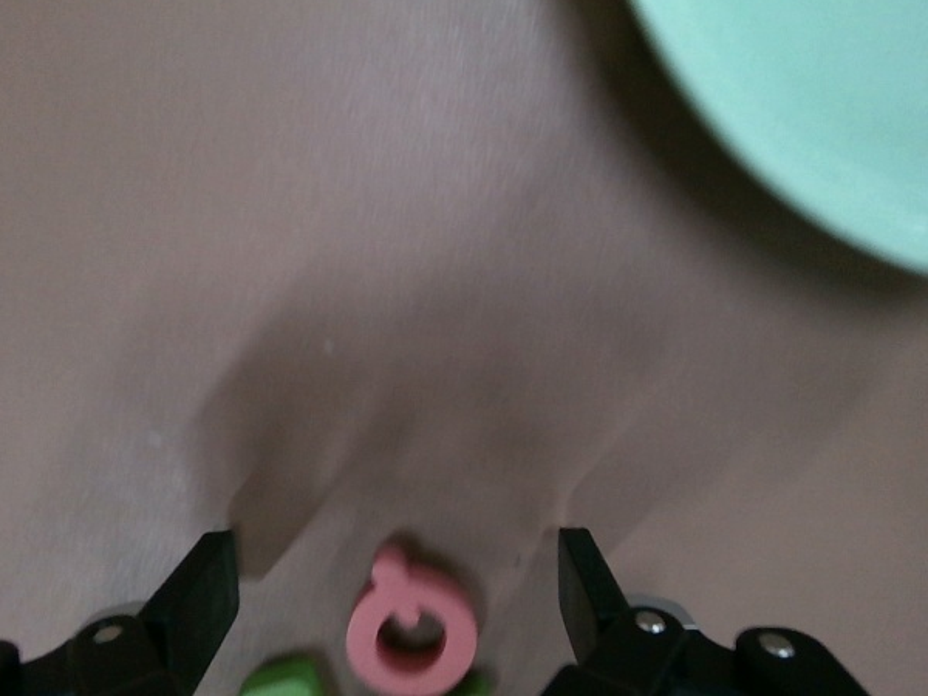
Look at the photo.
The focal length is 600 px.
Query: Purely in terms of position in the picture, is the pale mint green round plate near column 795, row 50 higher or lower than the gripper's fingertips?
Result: higher
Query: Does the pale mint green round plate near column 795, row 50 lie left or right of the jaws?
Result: right
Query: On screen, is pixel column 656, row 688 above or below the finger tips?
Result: below
